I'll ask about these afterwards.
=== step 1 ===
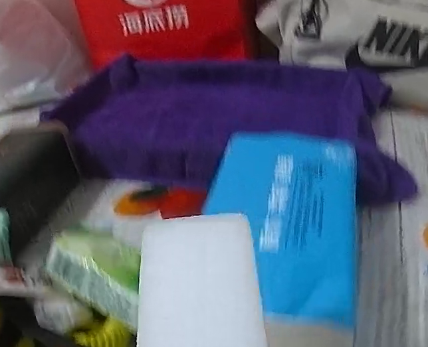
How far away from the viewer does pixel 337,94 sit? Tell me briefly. Pixel 337,94 lies at roughly 0.440 metres from the camera.
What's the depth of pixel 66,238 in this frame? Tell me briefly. Pixel 66,238 sits 0.223 metres from the camera.
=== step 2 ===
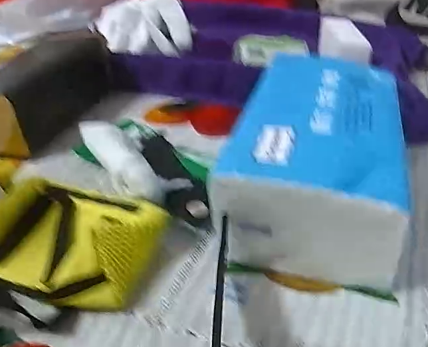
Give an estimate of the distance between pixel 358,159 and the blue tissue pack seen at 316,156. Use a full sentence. The actual distance between pixel 358,159 and the blue tissue pack seen at 316,156 is close to 0.019 metres.
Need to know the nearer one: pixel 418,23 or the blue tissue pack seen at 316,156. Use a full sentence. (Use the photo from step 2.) The nearer to the camera, of pixel 418,23 and the blue tissue pack seen at 316,156, is the blue tissue pack seen at 316,156.
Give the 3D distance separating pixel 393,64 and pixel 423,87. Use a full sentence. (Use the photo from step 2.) Measured in 3D, the distance from pixel 393,64 to pixel 423,87 is 0.065 metres.
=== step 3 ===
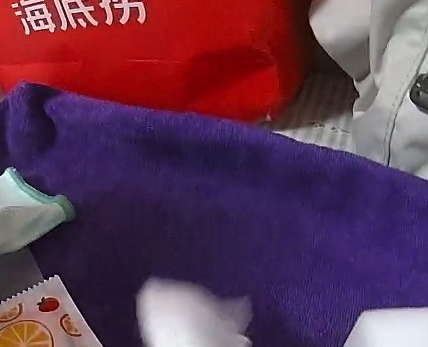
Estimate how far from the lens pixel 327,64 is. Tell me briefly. Pixel 327,64 appears at a camera distance of 0.293 metres.
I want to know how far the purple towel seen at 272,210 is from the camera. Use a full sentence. Measured from the camera, the purple towel seen at 272,210 is 0.203 metres away.
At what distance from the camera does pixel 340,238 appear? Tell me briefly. Pixel 340,238 lies at roughly 0.187 metres from the camera.
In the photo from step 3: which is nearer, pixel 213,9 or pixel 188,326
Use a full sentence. Measured from the camera, the closer of pixel 213,9 and pixel 188,326 is pixel 188,326.
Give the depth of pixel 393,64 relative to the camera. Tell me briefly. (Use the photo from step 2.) Measured from the camera, pixel 393,64 is 0.343 metres away.
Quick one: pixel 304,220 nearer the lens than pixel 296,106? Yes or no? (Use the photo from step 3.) Yes
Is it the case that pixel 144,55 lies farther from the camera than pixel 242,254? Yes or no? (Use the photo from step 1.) Yes
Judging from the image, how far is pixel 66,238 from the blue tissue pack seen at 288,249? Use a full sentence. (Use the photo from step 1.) In the real scene, pixel 66,238 and the blue tissue pack seen at 288,249 are separated by 0.125 metres, point to point.
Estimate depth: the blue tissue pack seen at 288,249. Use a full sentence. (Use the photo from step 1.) The depth of the blue tissue pack seen at 288,249 is 0.192 metres.
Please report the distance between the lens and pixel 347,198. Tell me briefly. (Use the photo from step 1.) The z-distance from the camera to pixel 347,198 is 0.223 metres.
